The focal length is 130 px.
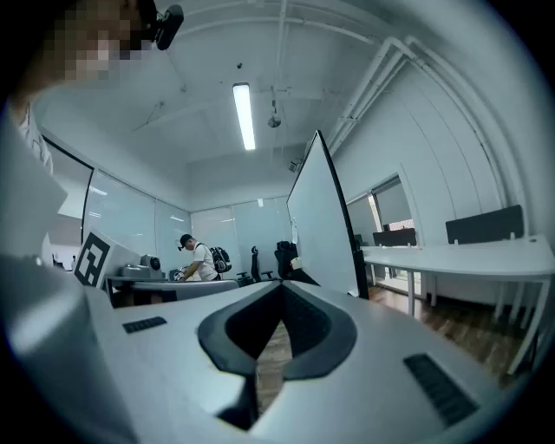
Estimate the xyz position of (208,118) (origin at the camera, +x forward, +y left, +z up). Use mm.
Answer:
(2051, 1427, 2029)

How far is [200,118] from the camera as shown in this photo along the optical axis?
78.44 inches

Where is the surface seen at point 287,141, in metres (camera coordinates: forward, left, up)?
(3.132, -0.202, 2.032)

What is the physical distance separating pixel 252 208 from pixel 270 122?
2090 mm

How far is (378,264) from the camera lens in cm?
126.4

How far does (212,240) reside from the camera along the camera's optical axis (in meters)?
3.113

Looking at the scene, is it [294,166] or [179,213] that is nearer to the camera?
[179,213]

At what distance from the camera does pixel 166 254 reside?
79.07 inches

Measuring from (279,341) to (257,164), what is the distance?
3.861 meters

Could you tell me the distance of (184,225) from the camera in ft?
9.192

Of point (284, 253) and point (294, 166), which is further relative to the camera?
point (294, 166)

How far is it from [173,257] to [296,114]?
12.829 feet

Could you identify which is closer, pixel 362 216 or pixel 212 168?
pixel 362 216

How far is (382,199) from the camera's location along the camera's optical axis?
1.957 metres

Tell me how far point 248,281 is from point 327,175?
2667 mm

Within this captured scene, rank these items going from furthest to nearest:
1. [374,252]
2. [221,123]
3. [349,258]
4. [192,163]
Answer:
[192,163] → [221,123] → [374,252] → [349,258]

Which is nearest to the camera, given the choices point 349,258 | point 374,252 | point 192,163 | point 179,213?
point 349,258

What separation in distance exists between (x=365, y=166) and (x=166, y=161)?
162.72 inches

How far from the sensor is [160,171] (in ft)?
6.885

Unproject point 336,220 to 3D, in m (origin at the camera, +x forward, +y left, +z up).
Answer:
(0.575, -0.259, -0.006)

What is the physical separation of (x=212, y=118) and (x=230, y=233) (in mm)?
2641

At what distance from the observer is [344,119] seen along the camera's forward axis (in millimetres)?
1583

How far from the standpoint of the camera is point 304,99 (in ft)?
6.426
